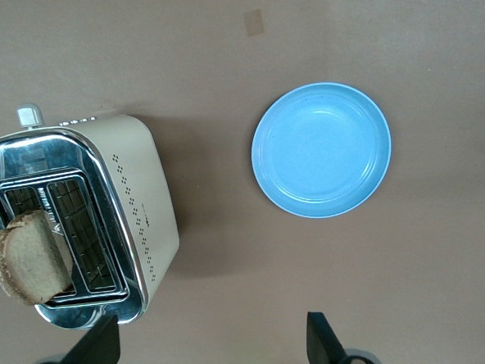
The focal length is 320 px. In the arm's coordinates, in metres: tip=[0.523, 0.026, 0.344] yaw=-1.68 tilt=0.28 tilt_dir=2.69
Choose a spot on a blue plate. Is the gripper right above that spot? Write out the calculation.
Blue plate: pixel (320, 155)
Going straight down, the gripper lands at: (249, 160)
Gap right in the picture ≈ 0.106 m
Gap up in the picture ≈ 0.011 m
Picture right, in the arm's axes = (cos(yaw), sin(yaw)) = (cos(-1.68), sin(-1.68)) = (-0.109, -0.994)
Picture up, in the arm's axes = (-sin(yaw), cos(yaw)) = (0.994, -0.109)
Move = gap right × picture right + gap up × picture up = 0.106 × (-0.109, -0.994) + 0.011 × (0.994, -0.109) = (-0.001, -0.107) m
New position = tip + move = (0.523, 0.026) + (-0.001, -0.107) = (0.522, -0.081) m
Distance to move = √((-0.001)² + (-0.107)²) = 0.107 m
Lined up (within 0.02 m)? 0.107 ≥ 0.02, so no
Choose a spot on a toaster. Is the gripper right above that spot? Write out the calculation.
Toaster: pixel (91, 171)
Going straight down, the gripper lands at: (249, 160)
Gap right in the picture ≈ -0.155 m
Gap up in the picture ≈ 0.032 m (as if seen from straight overhead; perspective puts the point's pixel below the landing spot)
Picture right, in the arm's axes = (cos(yaw), sin(yaw)) = (cos(-1.68), sin(-1.68)) = (-0.109, -0.994)
Picture up, in the arm's axes = (-sin(yaw), cos(yaw)) = (0.994, -0.109)
Move = gap right × picture right + gap up × picture up = -0.155 × (-0.109, -0.994) + 0.032 × (0.994, -0.109) = (0.049, 0.151) m
New position = tip + move = (0.523, 0.026) + (0.049, 0.151) = (0.572, 0.177) m
Distance to move = √(0.049² + 0.151²) = 0.159 m
Lined up (within 0.02 m)? 0.159 ≥ 0.02, so no
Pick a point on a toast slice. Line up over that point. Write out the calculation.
Toast slice: pixel (31, 270)
Going straight down, the gripper lands at: (249, 160)
Gap right in the picture ≈ -0.230 m
Gap up in the picture ≈ -0.071 m
Picture right, in the arm's axes = (cos(yaw), sin(yaw)) = (cos(-1.68), sin(-1.68)) = (-0.109, -0.994)
Picture up, in the arm's axes = (-sin(yaw), cos(yaw)) = (0.994, -0.109)
Move = gap right × picture right + gap up × picture up = -0.230 × (-0.109, -0.994) + (-0.071) × (0.994, -0.109) = (-0.046, 0.236) m
New position = tip + move = (0.523, 0.026) + (-0.046, 0.236) = (0.477, 0.262) m
Distance to move = √((-0.046)² + 0.236²) = 0.240 m
Lined up already (within 0.02 m)? 0.240 ≥ 0.02, so no
